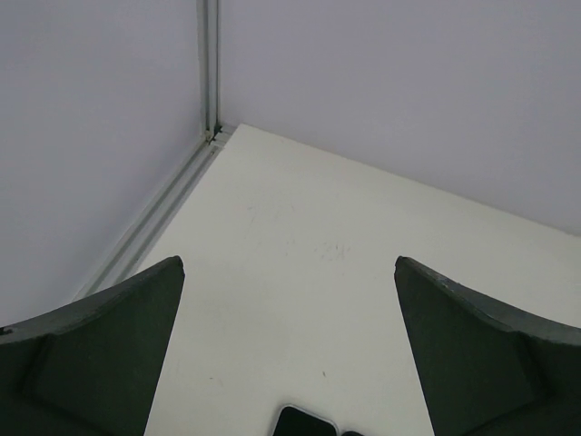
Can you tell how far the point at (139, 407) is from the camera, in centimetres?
10.7 cm
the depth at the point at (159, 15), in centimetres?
47.9 cm
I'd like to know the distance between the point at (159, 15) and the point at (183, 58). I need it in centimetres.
10.2 cm
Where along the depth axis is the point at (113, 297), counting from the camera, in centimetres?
9.7 cm
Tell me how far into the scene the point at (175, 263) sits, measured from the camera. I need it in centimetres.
13.9 cm
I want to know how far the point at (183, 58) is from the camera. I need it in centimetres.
58.0 cm
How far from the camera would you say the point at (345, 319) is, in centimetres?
50.9 cm
